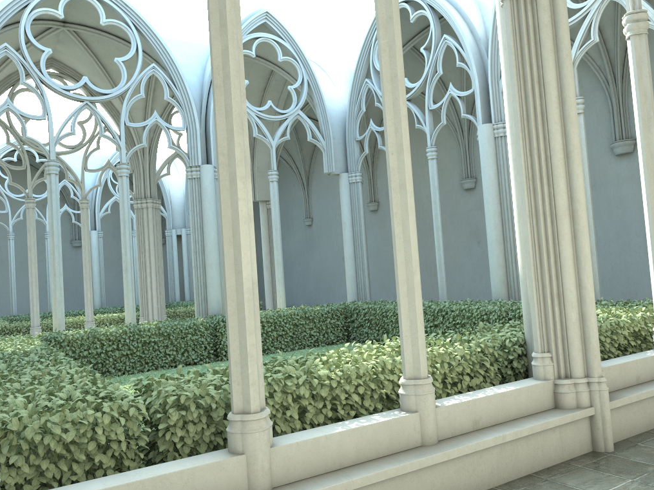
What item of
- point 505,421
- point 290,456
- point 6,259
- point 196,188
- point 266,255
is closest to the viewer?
point 290,456

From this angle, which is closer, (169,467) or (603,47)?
(169,467)

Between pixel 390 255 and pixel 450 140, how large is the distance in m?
4.62

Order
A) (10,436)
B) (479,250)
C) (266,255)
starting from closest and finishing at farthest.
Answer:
(10,436)
(479,250)
(266,255)

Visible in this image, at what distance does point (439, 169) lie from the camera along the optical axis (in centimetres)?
1753

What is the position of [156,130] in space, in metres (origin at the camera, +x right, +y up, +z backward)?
(-4.77, 3.22, -16.03)

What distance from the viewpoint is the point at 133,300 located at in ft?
36.8

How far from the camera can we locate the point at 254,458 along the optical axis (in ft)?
10.6

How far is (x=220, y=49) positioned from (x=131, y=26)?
369 inches

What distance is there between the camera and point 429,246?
1802 cm

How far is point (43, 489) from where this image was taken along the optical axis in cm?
310

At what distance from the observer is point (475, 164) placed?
641 inches

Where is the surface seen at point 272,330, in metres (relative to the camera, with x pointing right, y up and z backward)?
(-1.11, -1.75, -11.67)

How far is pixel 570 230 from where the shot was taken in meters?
4.73

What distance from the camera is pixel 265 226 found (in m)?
17.9

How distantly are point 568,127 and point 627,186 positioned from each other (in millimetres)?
9067

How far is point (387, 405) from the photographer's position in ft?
14.4

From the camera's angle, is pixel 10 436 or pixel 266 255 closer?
pixel 10 436

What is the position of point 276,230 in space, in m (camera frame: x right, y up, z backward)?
(-1.16, 0.32, -13.00)

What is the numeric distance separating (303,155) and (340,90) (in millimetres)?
8701

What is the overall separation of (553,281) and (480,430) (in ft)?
4.62

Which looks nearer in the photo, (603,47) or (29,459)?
(29,459)

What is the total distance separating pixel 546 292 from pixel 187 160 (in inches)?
351
